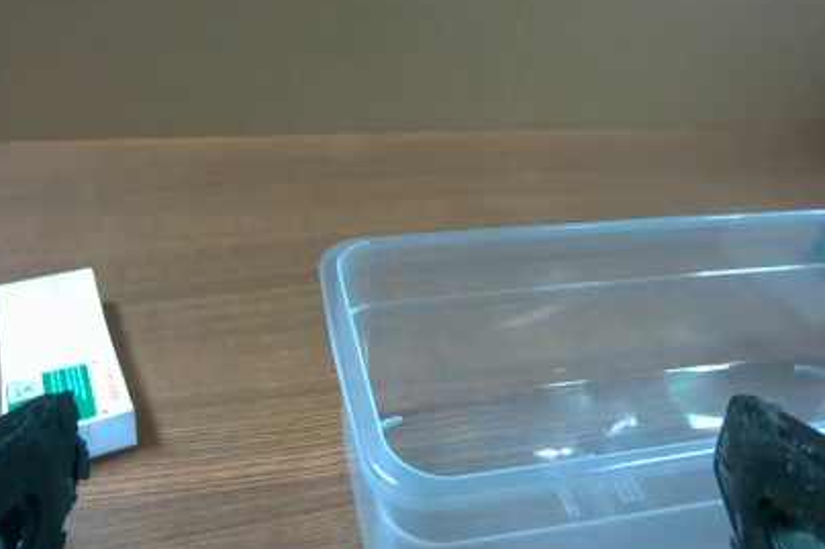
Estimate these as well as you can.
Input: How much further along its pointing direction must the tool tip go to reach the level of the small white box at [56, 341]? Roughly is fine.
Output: 18 cm.
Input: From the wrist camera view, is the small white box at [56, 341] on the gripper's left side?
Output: Yes.
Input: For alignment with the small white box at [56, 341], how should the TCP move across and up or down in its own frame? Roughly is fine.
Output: Left by 17 cm, then down by 13 cm.
